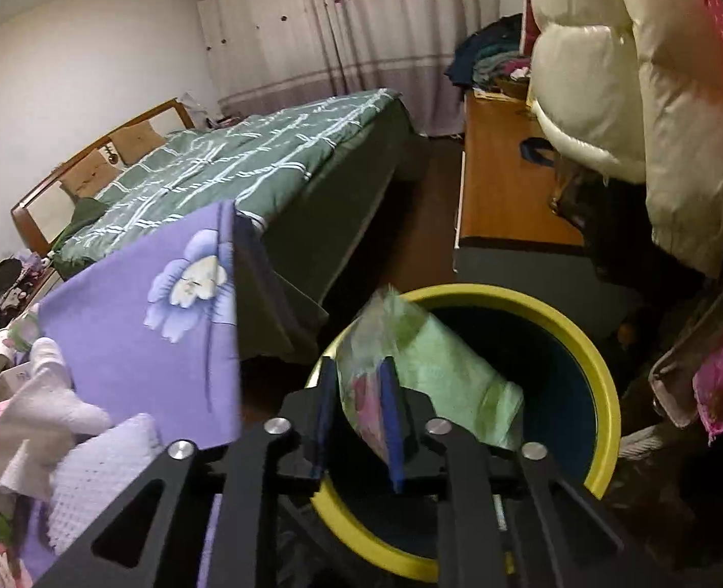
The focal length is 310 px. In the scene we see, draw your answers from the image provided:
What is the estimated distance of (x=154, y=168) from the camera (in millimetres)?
1760

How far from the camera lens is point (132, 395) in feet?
0.61

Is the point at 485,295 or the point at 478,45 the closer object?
the point at 485,295

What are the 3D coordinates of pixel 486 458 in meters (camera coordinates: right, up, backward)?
(0.032, -0.042, -0.067)

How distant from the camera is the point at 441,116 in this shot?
233.8 centimetres

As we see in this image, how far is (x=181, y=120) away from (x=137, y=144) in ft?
2.19

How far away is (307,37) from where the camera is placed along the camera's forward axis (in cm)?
212.7

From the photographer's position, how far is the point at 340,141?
1.12 metres

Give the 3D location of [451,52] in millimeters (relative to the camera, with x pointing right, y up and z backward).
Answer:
(756, 1979, -1928)

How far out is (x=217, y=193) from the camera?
2.923ft

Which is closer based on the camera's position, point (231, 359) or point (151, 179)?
point (231, 359)

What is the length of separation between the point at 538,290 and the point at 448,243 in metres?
1.03

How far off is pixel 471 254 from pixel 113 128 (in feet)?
9.41

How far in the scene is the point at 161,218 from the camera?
0.89 metres

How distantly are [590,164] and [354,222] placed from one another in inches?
39.63

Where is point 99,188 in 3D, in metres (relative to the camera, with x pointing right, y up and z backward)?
(-1.828, 0.733, -1.514)

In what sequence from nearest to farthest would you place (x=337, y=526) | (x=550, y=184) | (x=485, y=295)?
(x=337, y=526), (x=485, y=295), (x=550, y=184)

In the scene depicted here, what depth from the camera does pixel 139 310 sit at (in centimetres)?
25.8

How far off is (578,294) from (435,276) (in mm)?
886

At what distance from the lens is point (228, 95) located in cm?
267.3

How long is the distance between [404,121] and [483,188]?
1.47 metres

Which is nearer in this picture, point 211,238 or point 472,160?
point 211,238

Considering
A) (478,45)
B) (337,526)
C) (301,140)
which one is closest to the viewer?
(337,526)
